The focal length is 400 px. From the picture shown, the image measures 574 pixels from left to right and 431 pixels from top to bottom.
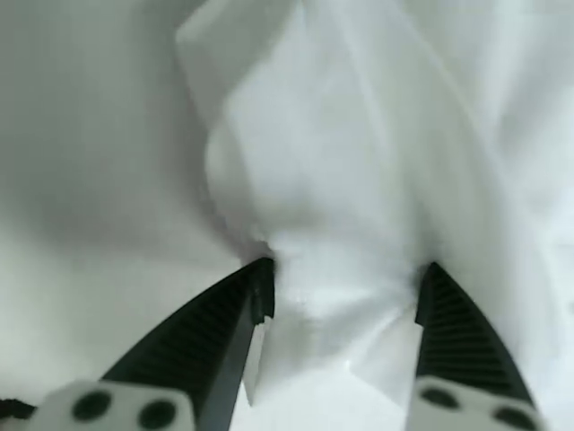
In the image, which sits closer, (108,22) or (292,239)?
(108,22)

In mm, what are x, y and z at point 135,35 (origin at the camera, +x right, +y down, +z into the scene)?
(-37, -41, 93)

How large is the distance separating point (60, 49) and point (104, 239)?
2.06 inches

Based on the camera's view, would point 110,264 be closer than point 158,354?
No

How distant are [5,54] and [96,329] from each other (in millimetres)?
86

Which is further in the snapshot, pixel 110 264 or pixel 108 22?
pixel 110 264

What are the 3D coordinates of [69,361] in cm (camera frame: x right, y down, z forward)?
(-7.9, 5.1, 14.2)

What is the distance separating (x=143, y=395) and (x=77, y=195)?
0.211 ft

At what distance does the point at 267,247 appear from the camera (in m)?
0.125

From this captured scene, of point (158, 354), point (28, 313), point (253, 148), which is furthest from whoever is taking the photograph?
point (28, 313)

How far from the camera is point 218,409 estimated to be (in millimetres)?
88

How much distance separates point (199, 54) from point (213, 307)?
6.3 cm

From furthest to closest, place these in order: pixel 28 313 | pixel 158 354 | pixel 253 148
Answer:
1. pixel 28 313
2. pixel 253 148
3. pixel 158 354

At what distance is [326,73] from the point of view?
10.3cm

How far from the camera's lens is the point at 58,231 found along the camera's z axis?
0.119m

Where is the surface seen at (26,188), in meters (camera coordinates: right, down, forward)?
(-0.075, -0.008, 0.113)

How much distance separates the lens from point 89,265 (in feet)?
0.407

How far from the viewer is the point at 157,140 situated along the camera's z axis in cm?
10.5

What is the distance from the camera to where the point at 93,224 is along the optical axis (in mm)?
118

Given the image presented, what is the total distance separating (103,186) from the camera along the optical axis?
0.112m

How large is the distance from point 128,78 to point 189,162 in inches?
0.97

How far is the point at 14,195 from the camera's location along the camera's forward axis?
0.114 metres
